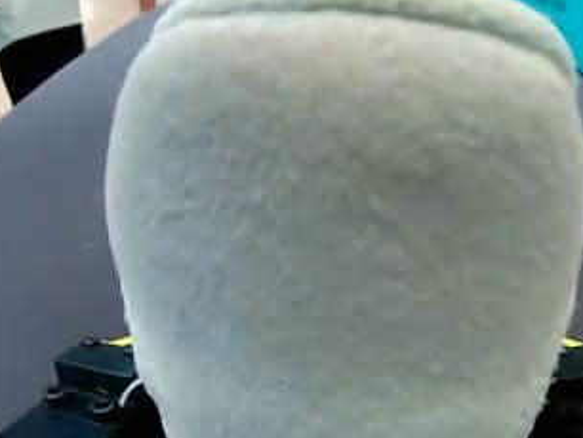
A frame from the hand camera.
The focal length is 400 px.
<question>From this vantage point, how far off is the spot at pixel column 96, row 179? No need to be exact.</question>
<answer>24 centimetres</answer>
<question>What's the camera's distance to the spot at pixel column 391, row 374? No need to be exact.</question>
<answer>5 centimetres</answer>
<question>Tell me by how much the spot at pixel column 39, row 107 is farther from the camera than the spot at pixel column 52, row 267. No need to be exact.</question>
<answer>19 centimetres</answer>
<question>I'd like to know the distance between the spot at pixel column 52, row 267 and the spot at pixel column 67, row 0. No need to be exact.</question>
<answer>110 centimetres</answer>
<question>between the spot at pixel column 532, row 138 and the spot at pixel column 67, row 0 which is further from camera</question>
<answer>the spot at pixel column 67, row 0</answer>
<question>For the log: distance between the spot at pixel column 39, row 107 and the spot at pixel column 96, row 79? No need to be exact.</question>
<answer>8 centimetres</answer>
